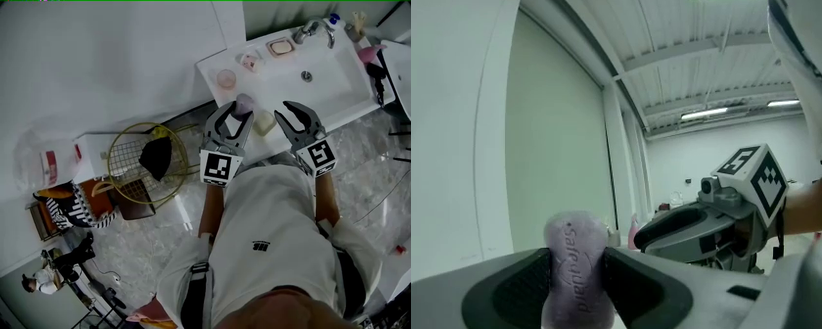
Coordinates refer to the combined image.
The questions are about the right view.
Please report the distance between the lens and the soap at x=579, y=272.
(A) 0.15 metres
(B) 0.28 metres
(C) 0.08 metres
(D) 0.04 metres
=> (C) 0.08 metres
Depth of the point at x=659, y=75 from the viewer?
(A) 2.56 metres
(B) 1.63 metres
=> (A) 2.56 metres
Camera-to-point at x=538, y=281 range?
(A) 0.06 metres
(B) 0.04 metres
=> (A) 0.06 metres
